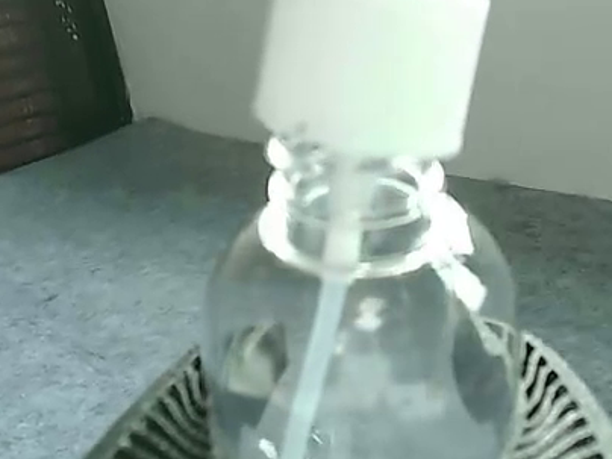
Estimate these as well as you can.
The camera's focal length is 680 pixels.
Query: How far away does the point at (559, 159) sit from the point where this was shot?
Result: It's roughly 50.2 cm from the lens.
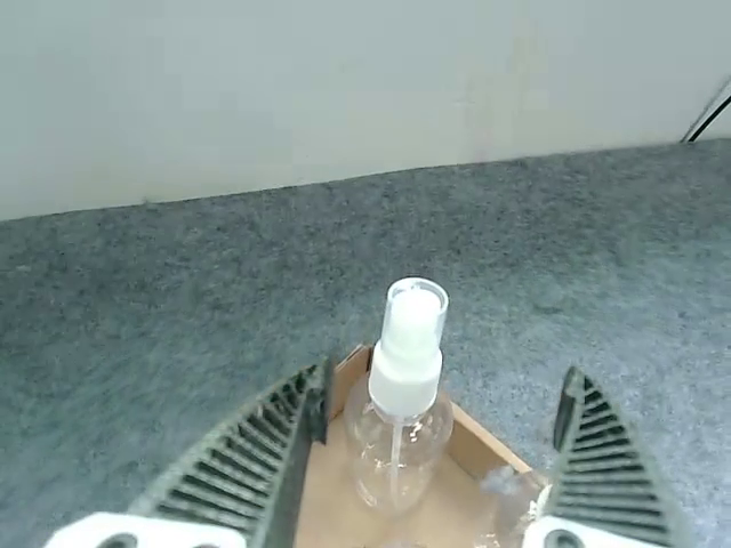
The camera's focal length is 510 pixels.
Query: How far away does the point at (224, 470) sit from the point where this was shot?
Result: It's roughly 8.9 cm from the lens.
